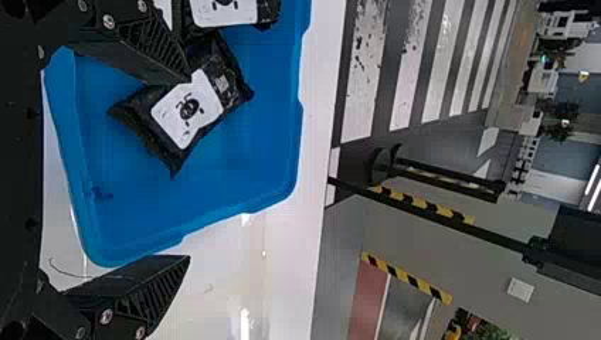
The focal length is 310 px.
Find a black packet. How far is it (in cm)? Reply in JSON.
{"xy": [172, 115], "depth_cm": 29.4}
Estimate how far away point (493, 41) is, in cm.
452.2
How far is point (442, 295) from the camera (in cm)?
236.0
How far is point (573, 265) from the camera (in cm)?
121.0
